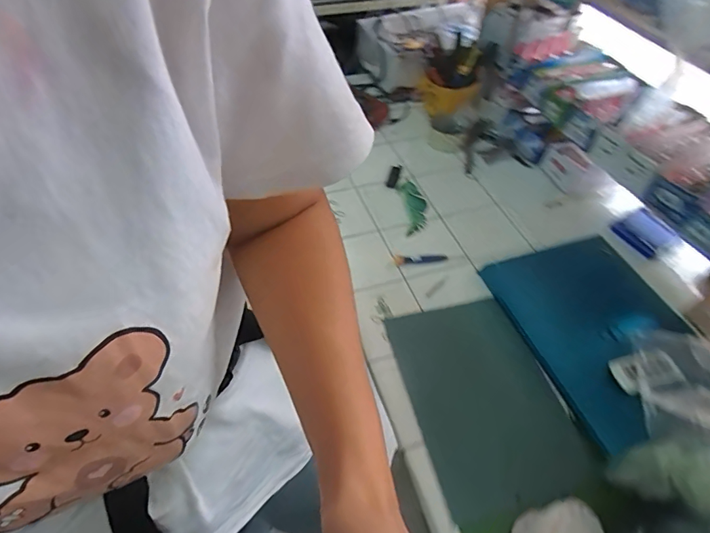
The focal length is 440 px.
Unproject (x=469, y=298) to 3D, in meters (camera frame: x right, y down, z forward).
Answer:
(0.175, 0.049, 0.669)

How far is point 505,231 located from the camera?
77.5 centimetres

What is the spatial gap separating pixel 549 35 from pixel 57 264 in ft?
3.31

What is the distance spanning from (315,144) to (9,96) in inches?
5.16

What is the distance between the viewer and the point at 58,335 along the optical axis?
0.17 meters

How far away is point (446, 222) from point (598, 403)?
36.9 centimetres

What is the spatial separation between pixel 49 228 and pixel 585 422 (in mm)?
589

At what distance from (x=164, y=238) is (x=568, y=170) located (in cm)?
83.6

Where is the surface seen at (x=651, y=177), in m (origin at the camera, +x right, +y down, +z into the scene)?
(0.442, -0.132, 0.644)

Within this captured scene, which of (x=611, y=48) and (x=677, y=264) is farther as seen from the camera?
(x=611, y=48)

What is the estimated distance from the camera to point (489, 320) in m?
0.65

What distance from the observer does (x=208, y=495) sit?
359 millimetres

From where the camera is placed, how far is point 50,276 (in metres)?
0.17

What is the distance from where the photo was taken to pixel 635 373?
554 mm

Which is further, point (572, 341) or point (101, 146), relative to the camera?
point (572, 341)

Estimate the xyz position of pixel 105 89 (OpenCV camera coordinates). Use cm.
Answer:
(-8.7, -6.2, 15.7)

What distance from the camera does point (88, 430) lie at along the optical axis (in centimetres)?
20.0

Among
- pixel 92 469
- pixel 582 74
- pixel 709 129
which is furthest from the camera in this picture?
pixel 582 74

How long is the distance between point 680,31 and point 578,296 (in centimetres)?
38.0

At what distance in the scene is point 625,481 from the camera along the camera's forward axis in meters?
0.47

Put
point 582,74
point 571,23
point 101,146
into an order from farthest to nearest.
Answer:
point 571,23 → point 582,74 → point 101,146

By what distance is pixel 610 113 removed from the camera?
0.77 metres

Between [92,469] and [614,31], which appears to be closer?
[92,469]
